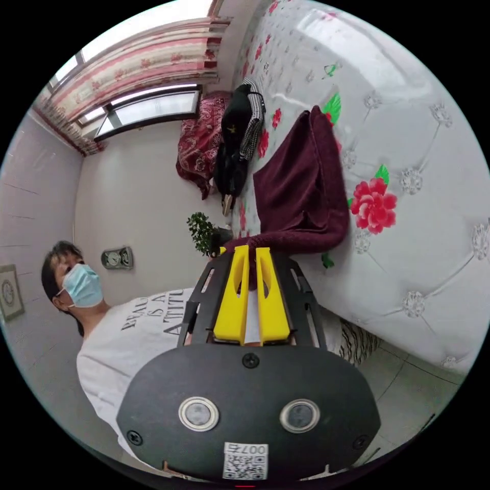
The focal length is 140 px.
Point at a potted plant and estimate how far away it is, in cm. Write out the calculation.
Location: (208, 239)
Opposite edges: (196, 250), (212, 224)
Apparent size = √((212 - 196)² + (250 - 224)²) = 31 px
Physical size ≈ 30.0 cm
Distance from the camera = focal length · physical size / apparent size = 140 · 30.0 / 31 = 135.5 cm
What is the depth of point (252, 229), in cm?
82.1
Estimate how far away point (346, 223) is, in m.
0.205
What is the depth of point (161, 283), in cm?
173.8
